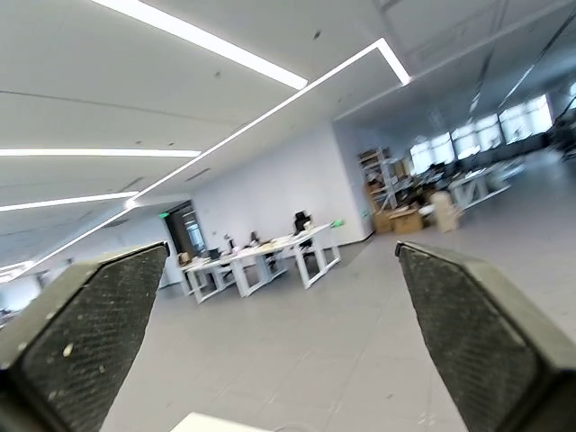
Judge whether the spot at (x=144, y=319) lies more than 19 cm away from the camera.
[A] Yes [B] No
B
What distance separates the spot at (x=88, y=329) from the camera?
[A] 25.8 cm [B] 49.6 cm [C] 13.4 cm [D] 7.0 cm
D
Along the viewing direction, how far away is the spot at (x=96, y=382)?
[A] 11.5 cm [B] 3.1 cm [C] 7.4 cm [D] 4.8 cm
C
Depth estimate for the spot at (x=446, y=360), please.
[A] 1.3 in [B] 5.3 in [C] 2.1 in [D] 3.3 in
D
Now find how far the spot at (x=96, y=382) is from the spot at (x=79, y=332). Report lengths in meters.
0.017 m
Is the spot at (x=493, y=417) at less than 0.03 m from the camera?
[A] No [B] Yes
A
